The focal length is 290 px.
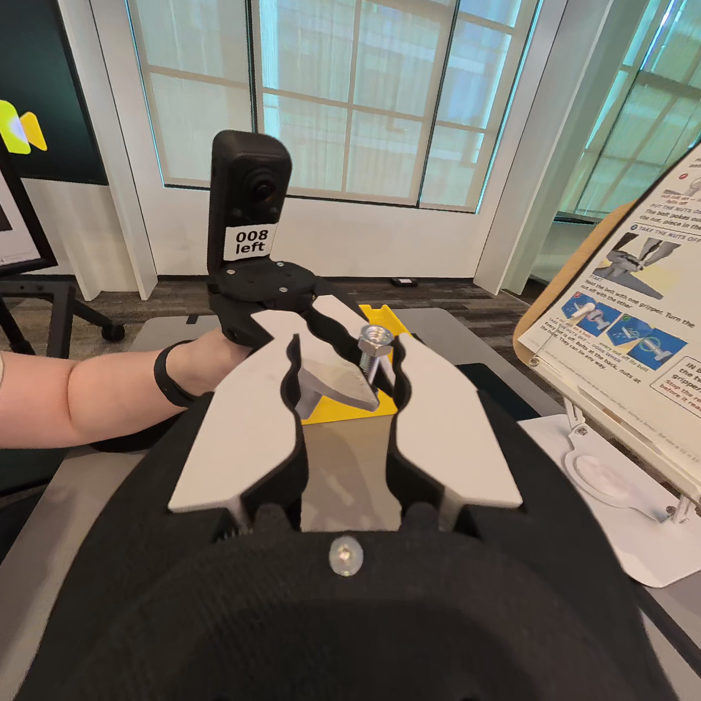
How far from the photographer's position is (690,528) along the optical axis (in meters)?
0.359

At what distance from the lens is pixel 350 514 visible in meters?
0.336

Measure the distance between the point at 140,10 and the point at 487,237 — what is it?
10.973 ft

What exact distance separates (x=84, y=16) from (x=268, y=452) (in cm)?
287.3

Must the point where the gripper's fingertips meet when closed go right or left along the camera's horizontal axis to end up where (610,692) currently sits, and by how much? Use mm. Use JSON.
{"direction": "right", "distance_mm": 35}

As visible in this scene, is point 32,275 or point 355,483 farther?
point 32,275

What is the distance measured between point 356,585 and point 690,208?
47.3cm

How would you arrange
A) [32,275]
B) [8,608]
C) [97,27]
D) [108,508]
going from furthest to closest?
[32,275] > [97,27] > [8,608] > [108,508]

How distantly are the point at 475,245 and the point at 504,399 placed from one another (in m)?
3.280

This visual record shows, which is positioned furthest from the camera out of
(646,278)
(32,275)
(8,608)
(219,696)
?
(32,275)

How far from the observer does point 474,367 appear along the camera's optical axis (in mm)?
621

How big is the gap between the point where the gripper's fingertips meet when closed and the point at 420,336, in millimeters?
589

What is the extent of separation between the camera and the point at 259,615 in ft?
0.143

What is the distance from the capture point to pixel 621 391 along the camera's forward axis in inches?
12.23

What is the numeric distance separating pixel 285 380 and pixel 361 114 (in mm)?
3081

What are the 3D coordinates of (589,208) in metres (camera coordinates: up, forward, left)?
(1.750, 3.628, -2.943)

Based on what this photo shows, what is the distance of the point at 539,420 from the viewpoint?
0.497 meters

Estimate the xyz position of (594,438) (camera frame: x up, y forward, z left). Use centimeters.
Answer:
(-14.0, 46.9, -38.9)

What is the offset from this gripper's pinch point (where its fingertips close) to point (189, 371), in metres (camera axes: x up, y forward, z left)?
(-0.025, 0.117, 0.142)

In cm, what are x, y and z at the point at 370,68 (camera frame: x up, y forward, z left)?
(221.1, 230.9, -15.6)

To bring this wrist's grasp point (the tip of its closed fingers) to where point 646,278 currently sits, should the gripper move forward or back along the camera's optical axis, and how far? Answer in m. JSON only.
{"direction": "forward", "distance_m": 0.175}

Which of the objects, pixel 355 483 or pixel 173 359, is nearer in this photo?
pixel 173 359

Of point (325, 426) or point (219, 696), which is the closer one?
point (219, 696)

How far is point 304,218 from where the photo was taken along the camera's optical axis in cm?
268.0

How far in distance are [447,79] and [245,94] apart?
1.671 meters

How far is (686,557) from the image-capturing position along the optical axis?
331 millimetres

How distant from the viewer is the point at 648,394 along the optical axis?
0.961ft
